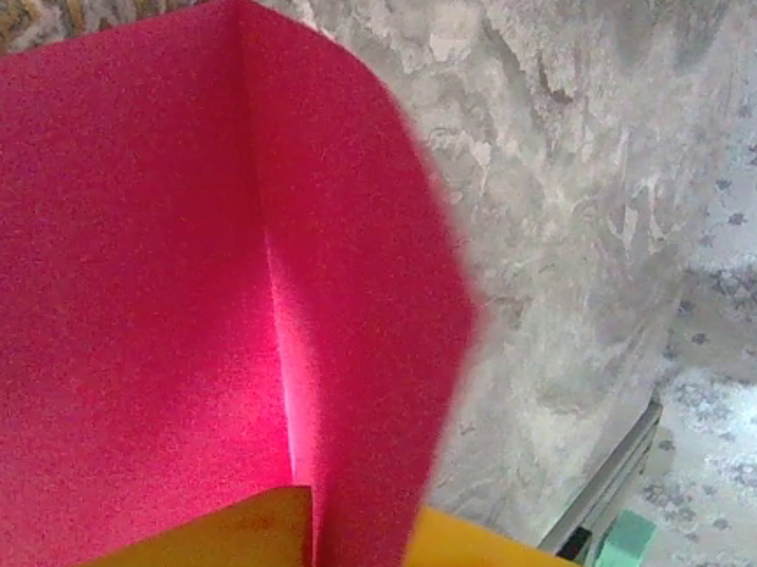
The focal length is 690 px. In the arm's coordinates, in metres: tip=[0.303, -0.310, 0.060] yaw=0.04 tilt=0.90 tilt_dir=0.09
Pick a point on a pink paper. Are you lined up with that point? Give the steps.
Pink paper: at (81, 294)
Going straight down, the gripper lands at: (138, 416)
Gap right in the image ≈ -0.008 m
Gap up in the image ≈ 0.025 m
Image right, in the arm's axes = (cos(yaw), sin(yaw)) = (cos(0.04), sin(0.04)) = (0.999, 0.040)
Image up, in the arm's axes = (-sin(yaw), cos(yaw)) = (-0.040, 0.999)
Move = gap right · image right + gap up · image up = -0.008 · (0.999, 0.040) + 0.025 · (-0.040, 0.999) = (-0.009, 0.025) m
Goal = tip + move = (0.303, -0.310) + (-0.009, 0.025) = (0.294, -0.285) m
Length of the move = √((-0.009)² + 0.025²) = 0.027 m
Lined up (within 0.02 m)? 0.027 ≥ 0.02, so no
